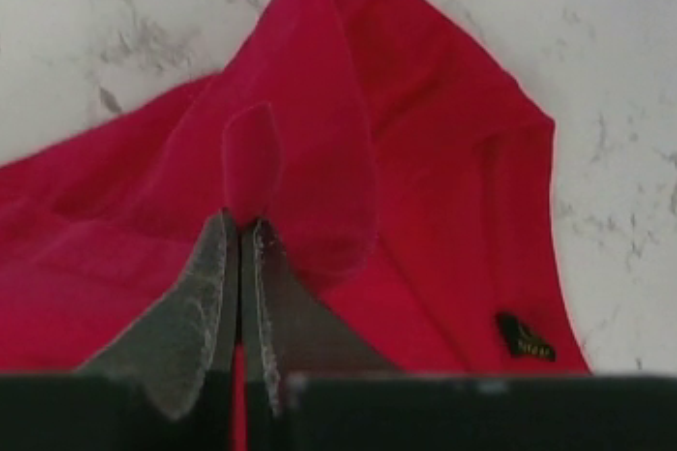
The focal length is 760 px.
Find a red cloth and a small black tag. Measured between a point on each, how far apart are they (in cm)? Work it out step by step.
Red cloth: pixel (360, 124), depth ≈ 26.6 cm
Small black tag: pixel (523, 341), depth ≈ 26.3 cm
Offset across the image ≈ 9.4 cm
Depth offset = 26.6 - 26.3 = 0.3 cm
Straight-line distance = sqrt(offset across the image^2 + depth offset^2) = sqrt(9.4^2 + 0.3^2) = 9.4 cm
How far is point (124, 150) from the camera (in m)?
0.292
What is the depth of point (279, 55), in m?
0.277
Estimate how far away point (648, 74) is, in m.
0.282
